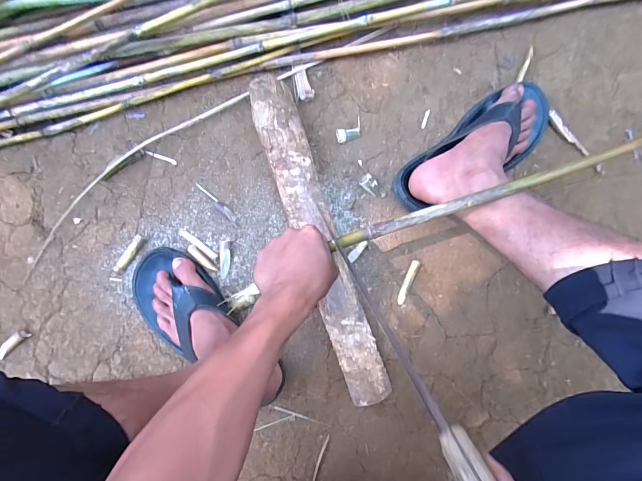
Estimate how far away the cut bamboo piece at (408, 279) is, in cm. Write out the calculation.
Edges: (417, 260), (398, 304)
True span ≈ 7.6 cm
Span in pixels = √((417 − 398)² + (304 − 260)²) = 48 px
Focal length ≈ 380 px
Distance from the camera = focal length × true span / span in pixels = 380 × 7.6 / 48 = 60.2 cm
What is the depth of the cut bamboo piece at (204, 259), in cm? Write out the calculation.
Edges: (188, 245), (215, 271)
True span ≈ 5.8 cm
Span in pixels = √((215 − 188)² + (271 − 245)²) = 37 px
Distance from the camera = focal length × true span / span in pixels = 380 × 5.8 / 37 = 59.6 cm
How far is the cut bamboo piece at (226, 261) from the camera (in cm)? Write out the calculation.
Edges: (224, 240), (224, 278)
True span ≈ 5.9 cm
Span in pixels = 278 − 240 = 38 px
Distance from the camera = focal length × true span / span in pixels = 380 × 5.9 / 38 = 59.0 cm
